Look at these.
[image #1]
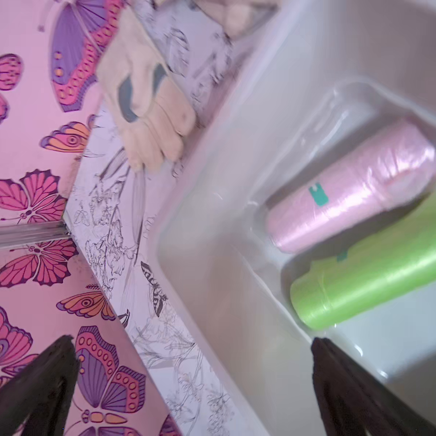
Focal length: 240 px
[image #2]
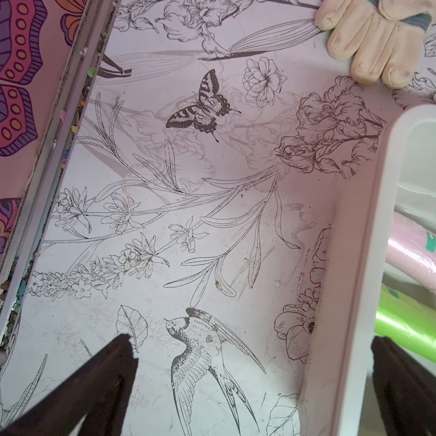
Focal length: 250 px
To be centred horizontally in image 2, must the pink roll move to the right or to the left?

left

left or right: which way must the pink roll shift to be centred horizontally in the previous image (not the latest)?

left

